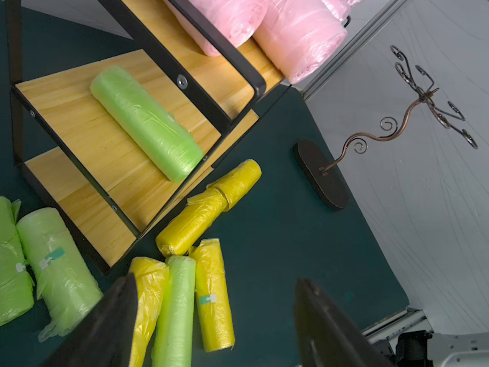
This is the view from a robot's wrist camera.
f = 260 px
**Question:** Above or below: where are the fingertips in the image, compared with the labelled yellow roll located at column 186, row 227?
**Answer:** Below.

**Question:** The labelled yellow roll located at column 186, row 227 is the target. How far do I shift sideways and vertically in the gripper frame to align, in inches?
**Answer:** Left by 2.0 in / down by 8.5 in.

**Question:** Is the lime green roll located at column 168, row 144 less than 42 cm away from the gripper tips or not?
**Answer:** Yes.

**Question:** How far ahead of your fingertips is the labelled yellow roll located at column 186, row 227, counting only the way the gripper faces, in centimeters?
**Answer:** 26.2 cm.

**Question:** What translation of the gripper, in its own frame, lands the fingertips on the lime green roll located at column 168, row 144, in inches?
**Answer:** Left by 2.1 in / down by 1.4 in / forward by 7.4 in.

